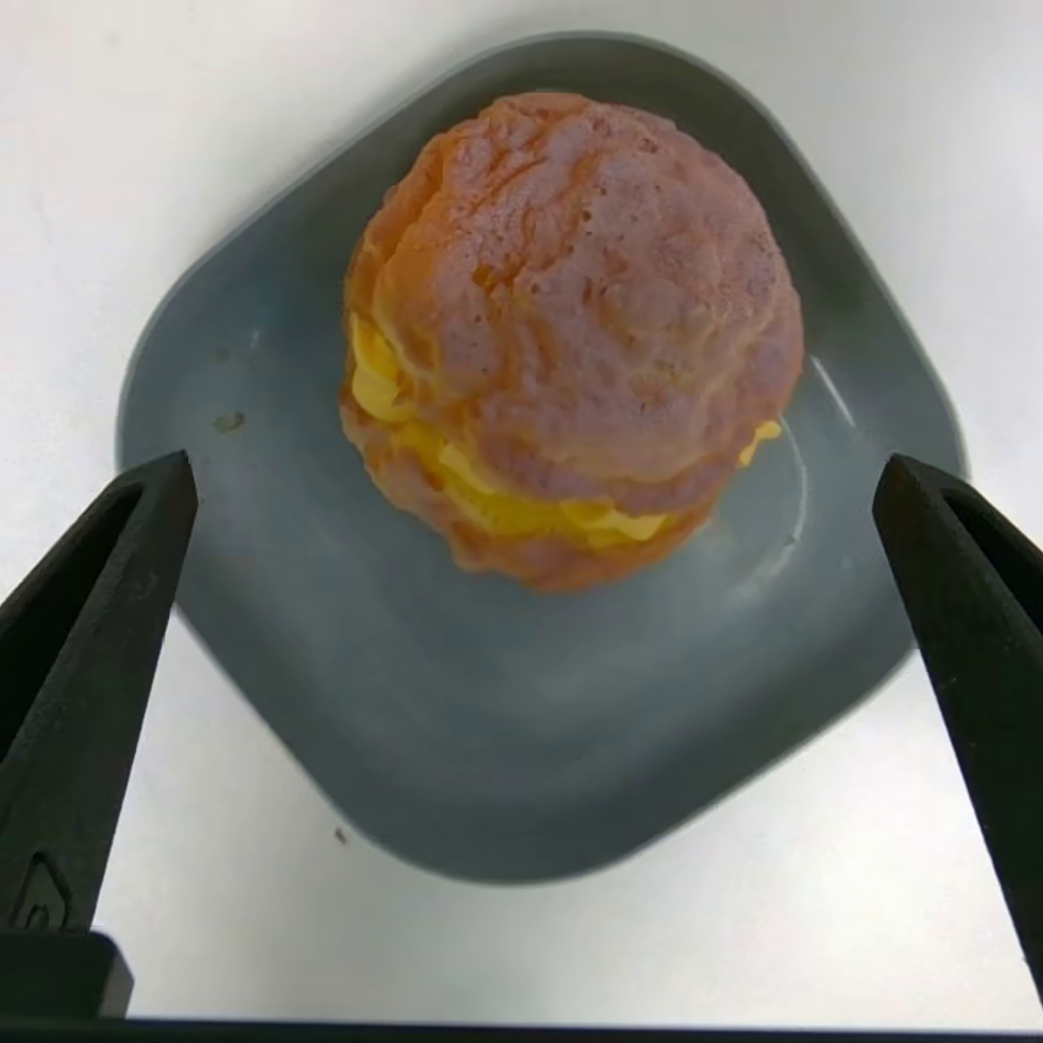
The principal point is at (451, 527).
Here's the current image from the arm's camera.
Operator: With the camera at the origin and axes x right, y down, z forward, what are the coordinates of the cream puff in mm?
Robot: 17, -27, 134
